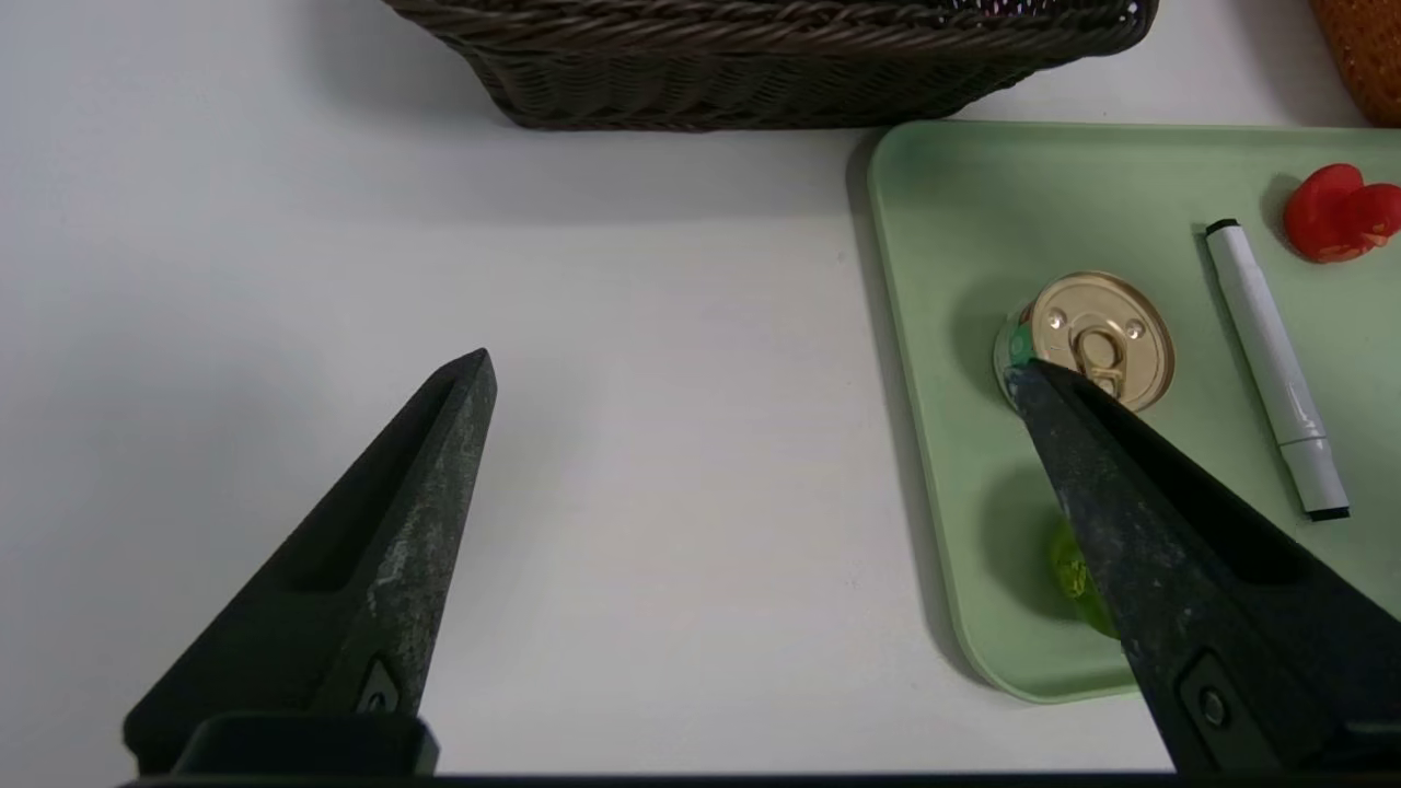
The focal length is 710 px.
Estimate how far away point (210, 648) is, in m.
0.068
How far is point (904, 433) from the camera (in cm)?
30.8
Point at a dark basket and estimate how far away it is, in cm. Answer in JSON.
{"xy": [591, 64], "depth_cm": 26.0}
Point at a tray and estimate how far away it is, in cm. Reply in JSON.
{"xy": [1019, 204], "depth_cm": 35.4}
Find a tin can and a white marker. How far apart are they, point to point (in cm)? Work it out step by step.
Tin can: at (1091, 326), depth ≈ 29.6 cm
White marker: at (1296, 423), depth ≈ 32.2 cm
Gap across the image ≈ 11.8 cm
Depth gap = 32.2 - 29.6 = 2.6 cm
Total distance = √(gap across the image² + depth gap²) = √(11.8² + 2.6²) = 12.1 cm
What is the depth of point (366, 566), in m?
0.078
